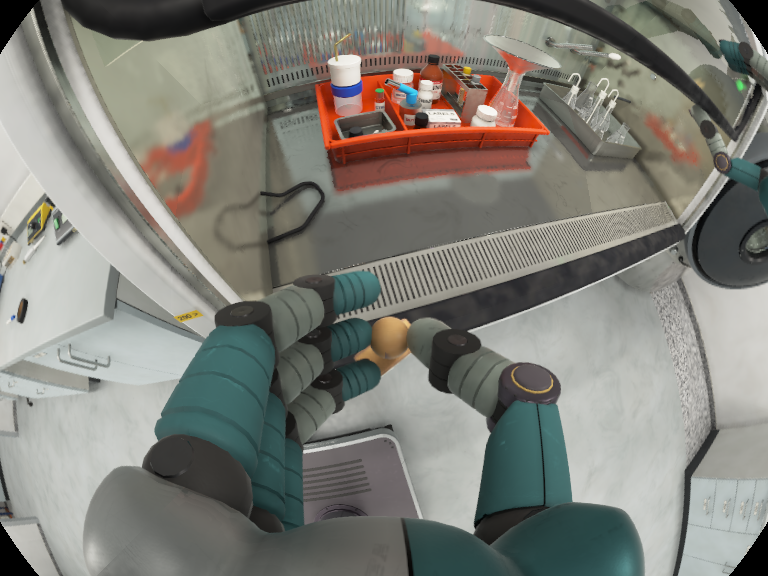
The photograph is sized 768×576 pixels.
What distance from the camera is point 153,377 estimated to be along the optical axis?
0.84 m

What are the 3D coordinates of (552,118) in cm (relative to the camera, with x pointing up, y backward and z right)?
(56.8, -66.0, 56.5)

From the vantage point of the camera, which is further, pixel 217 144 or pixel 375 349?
pixel 217 144

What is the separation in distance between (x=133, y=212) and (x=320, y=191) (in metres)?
0.41

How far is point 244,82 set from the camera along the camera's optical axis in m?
0.41

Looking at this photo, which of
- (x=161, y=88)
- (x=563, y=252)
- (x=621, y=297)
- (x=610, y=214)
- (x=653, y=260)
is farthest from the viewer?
(x=621, y=297)

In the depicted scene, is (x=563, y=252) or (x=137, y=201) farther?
(x=563, y=252)

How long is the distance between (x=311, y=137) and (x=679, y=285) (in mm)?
2717

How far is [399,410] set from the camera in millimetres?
1055

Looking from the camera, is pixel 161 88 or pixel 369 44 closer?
pixel 161 88

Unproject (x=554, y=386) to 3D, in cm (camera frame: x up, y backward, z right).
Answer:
(-4.9, -11.1, 8.6)

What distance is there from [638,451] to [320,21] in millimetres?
2405

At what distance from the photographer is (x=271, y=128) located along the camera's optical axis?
60.1 centimetres

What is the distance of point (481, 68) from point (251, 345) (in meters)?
1.04

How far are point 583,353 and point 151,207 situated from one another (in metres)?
1.62

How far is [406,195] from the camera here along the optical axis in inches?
19.85

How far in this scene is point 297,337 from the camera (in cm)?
13.4

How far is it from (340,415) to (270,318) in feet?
3.52

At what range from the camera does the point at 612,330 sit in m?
1.17

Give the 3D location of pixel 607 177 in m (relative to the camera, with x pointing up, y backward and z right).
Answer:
(0.330, -0.567, 0.667)

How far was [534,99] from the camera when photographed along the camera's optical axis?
703 mm

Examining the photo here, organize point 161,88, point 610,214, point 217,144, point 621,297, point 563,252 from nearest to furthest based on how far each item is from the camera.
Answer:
point 161,88 < point 217,144 < point 563,252 < point 610,214 < point 621,297

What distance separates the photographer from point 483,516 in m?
0.07
